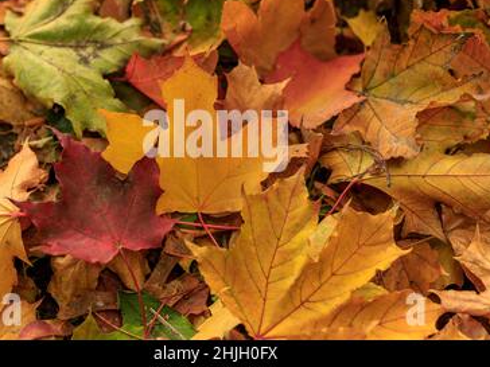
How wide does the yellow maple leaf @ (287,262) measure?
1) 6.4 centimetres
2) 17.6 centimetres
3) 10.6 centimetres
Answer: 3
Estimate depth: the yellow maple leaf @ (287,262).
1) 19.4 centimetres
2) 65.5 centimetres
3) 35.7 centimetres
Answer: 2
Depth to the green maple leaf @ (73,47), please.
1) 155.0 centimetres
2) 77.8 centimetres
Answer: 2
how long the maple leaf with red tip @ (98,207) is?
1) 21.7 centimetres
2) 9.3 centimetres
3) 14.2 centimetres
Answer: 2
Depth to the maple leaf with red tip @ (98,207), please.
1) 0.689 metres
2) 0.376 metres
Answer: 1
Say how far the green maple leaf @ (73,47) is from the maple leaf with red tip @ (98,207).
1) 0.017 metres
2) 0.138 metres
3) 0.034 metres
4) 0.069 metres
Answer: 2
